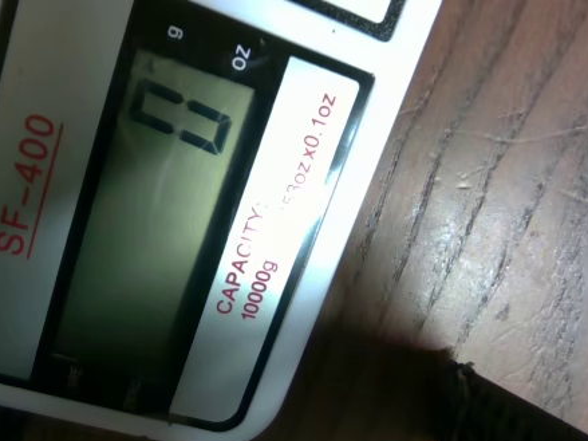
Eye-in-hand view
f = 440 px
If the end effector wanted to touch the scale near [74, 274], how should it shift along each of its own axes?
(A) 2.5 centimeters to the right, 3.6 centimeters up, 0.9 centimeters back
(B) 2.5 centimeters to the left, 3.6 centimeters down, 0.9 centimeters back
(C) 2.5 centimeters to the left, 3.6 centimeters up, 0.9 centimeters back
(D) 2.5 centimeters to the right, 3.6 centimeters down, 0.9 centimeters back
(C) 2.5 centimeters to the left, 3.6 centimeters up, 0.9 centimeters back
